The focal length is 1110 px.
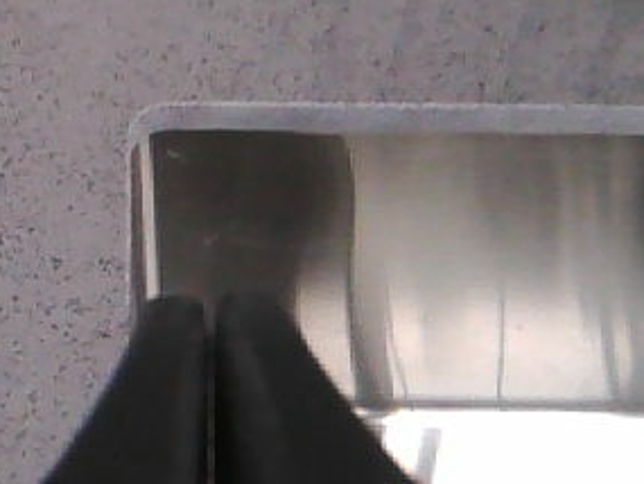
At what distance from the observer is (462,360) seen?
573 mm

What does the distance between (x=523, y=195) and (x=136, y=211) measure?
0.175 metres

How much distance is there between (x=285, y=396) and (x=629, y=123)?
1.354 feet

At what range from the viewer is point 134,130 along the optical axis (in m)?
0.426

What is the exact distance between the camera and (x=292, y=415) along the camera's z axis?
0.288 feet

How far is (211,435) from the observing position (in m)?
0.093

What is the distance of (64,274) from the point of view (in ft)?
1.227

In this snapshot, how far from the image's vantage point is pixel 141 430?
0.084 metres

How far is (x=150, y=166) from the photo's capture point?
0.431m

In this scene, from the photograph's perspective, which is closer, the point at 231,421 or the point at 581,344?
the point at 231,421

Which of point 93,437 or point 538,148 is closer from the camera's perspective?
point 93,437

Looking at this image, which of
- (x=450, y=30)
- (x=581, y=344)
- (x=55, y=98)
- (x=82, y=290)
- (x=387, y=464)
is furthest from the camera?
(x=581, y=344)

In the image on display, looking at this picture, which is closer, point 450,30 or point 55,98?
point 55,98

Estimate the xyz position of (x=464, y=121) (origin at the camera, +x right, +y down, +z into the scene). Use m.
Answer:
(0.057, -0.049, 0.465)

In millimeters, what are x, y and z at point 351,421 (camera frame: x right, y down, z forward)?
(2, 13, 87)

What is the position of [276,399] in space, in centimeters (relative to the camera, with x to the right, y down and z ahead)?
(-0.4, 1.2, 9.0)

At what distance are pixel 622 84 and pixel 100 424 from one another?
0.431 m

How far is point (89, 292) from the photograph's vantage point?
37.1 cm

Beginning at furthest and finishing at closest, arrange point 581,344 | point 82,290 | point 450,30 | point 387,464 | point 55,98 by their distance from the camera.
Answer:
point 581,344 → point 450,30 → point 55,98 → point 82,290 → point 387,464

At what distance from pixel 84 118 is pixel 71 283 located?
8.2cm

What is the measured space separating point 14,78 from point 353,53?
0.471 ft

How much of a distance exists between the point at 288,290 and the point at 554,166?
128mm

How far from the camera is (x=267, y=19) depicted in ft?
1.585
